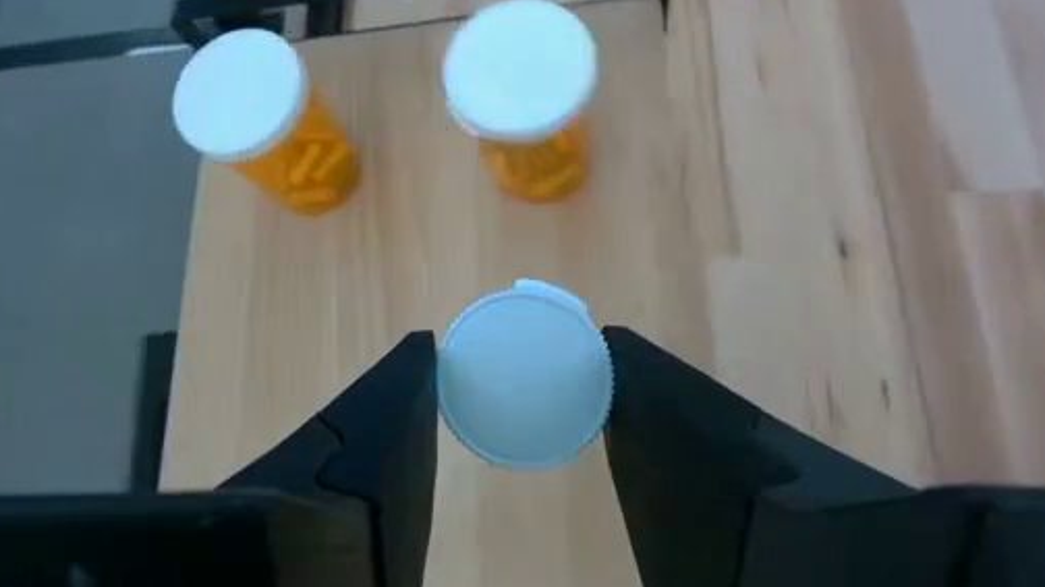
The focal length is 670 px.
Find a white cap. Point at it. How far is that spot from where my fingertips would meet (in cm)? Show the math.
Where the fingertips would meet: at (514, 362), depth ≈ 11.0 cm
White cap: at (455, 390), depth ≈ 10.0 cm
Ahead = object depth - fingertip depth = 10.0 - 11.0 = -1.0 cm
Right of the fingertips ≈ -1.0 cm
Down from the fingertips ≈ 0.3 cm
Straight-line distance = sqrt(ahead^2 + right^2 + down^2) = sqrt((-1.0)^2 + (-1.0)^2 + 0.3^2) = 1.4 cm
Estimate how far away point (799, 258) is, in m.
0.367
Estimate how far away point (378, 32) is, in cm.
28.7
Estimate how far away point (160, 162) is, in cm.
139.8
